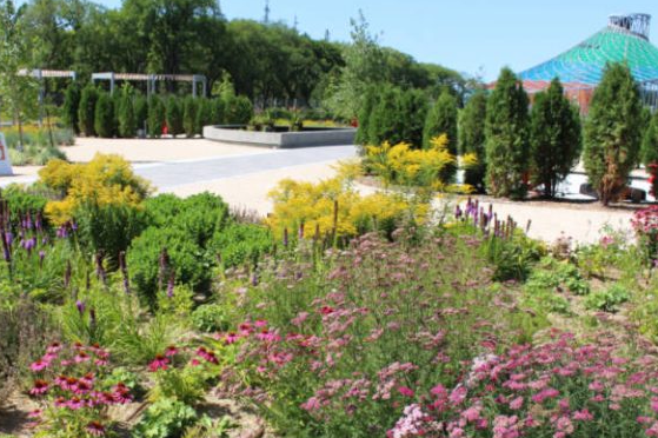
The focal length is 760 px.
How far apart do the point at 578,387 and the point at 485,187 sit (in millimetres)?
11318

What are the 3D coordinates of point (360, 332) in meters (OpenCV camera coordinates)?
(0.15, 0.55, 3.63)

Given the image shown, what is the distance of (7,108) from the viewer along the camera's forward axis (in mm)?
20012

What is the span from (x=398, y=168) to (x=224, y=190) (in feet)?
19.3

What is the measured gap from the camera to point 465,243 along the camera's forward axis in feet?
19.5

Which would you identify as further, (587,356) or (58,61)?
(58,61)

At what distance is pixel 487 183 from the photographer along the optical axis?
44.3 ft

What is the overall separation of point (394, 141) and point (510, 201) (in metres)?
3.18

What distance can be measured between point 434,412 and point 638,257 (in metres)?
5.10

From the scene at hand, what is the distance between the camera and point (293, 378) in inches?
148

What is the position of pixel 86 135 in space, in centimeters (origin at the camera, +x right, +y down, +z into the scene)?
(-940, -321, 2941)

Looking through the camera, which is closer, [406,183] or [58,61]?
[406,183]

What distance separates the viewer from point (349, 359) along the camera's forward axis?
3.44m

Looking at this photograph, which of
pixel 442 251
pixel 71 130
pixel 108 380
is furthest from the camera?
pixel 71 130

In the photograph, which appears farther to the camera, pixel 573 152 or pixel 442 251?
pixel 573 152

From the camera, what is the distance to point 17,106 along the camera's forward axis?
777 inches

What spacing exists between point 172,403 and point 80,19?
64.4m

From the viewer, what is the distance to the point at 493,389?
9.63ft

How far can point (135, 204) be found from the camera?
7.53 meters

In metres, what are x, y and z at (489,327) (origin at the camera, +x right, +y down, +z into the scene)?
(0.76, 0.51, 3.57)

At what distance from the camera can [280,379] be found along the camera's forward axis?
12.4 feet

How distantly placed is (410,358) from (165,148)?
21.4m

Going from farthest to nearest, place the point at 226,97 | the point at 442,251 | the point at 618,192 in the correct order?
the point at 226,97 → the point at 618,192 → the point at 442,251
